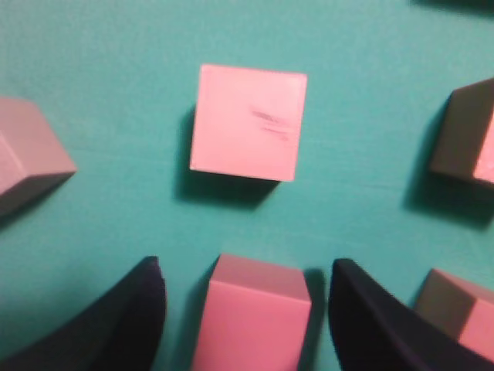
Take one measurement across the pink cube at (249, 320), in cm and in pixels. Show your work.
True size ≈ 3.0 cm
Endpoints: (204, 311), (304, 331)
Size in the image = √((304 - 204)² + (331 - 311)²) = 102 px
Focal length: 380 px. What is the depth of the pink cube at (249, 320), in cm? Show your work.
Depth = focal length · true size / size in the image = 380 · 3.0 / 102 = 11.2 cm
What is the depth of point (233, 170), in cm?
10.9
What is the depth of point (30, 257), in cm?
14.1
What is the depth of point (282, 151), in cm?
10.7
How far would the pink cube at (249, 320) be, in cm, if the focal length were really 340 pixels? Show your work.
Depth = focal length · true size / size in the image = 340 · 3.0 / 102 = 10.0 cm
